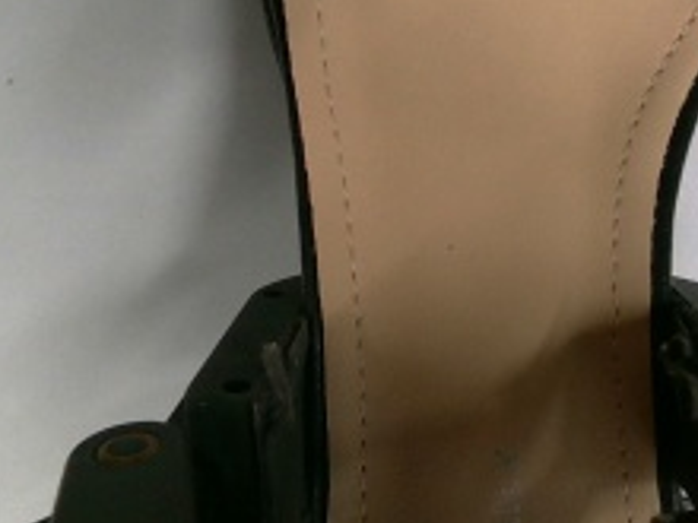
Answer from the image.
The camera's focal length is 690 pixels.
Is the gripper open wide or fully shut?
The gripper is open wide, with its dark parts apart on either side of the tan item.
the spot at pixel x=515, y=39 vs the spot at pixel x=7, y=115, which is further away
The spot at pixel x=7, y=115.
Depth of the spot at pixel x=315, y=451 from the viewer?
8.5 centimetres.
Compared with the beige insole near x=474, y=153, is the spot at pixel x=11, y=321 closer to the camera?
No.
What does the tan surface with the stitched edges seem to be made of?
It seems to be made of leather or a leather-like material.
Depth reading at the spot at pixel x=620, y=33?
7.9 centimetres.
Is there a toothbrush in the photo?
No, there isn't.
